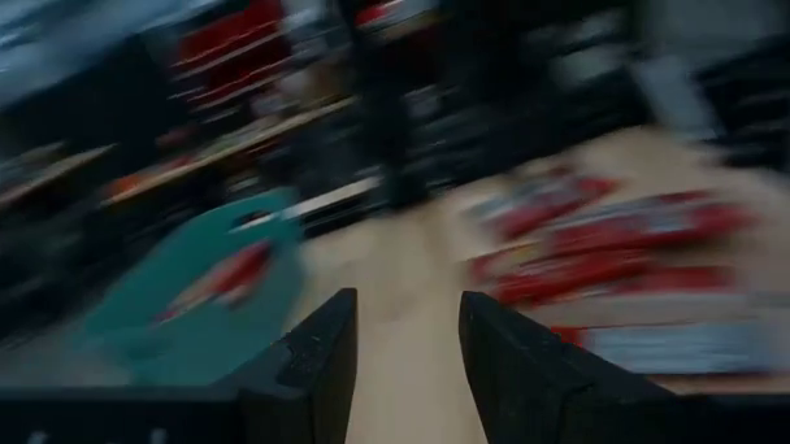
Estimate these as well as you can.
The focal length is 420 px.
1. Move the jaws to point at the teal basket near [182, 352]: how far each way? Roughly is fine.
Left: 8 inches; down: 7 inches
2. How far in front of the tool tip does the red barcode-printed packet near [681, 218] sit along the tool axis, ignoring sideways offset? Roughly is fine.
Approx. 10 inches
3. From where this photo was taken, how far away is the teal basket near [182, 352]? Roughly is fine.
Approx. 16 inches
4. Does the end effector need a leftward or rightward shift to align with the red barcode-printed packet near [681, 218]?
Right
